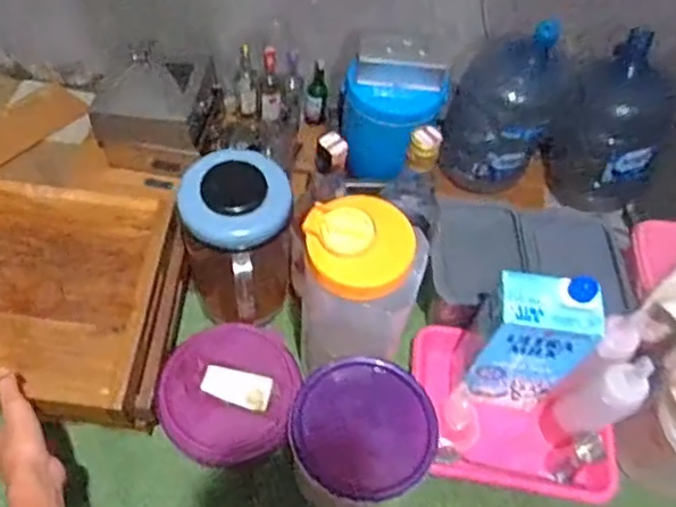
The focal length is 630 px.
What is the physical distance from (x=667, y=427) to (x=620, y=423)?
73mm

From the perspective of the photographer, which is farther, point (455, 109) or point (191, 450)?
point (455, 109)

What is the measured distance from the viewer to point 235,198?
0.646 meters

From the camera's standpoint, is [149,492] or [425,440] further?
[149,492]

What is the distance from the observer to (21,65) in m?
2.085

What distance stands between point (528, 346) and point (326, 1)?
1365 millimetres

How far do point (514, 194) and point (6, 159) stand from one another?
5.297ft

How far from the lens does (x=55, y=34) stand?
2.045 meters

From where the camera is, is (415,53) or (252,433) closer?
(252,433)

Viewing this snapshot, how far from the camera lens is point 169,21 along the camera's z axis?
1936 mm

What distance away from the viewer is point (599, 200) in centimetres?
188.0

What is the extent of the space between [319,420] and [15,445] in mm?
263

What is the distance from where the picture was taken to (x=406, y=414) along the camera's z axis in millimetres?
578

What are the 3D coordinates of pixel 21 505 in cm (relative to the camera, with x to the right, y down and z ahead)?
(-24.6, 19.5, 45.0)

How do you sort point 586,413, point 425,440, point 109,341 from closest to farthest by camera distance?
point 425,440 → point 109,341 → point 586,413

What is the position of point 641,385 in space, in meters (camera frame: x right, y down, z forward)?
(0.286, 0.130, 0.636)

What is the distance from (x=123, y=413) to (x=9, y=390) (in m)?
0.106

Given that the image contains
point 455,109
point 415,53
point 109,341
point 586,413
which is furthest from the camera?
point 455,109

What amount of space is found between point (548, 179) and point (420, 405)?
144.7cm

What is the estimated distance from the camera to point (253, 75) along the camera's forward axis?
6.437 feet

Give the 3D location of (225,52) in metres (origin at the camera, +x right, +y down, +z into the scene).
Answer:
(-0.355, -0.604, 1.948)

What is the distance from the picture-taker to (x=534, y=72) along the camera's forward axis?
1748mm

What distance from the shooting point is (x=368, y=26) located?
1.757 meters
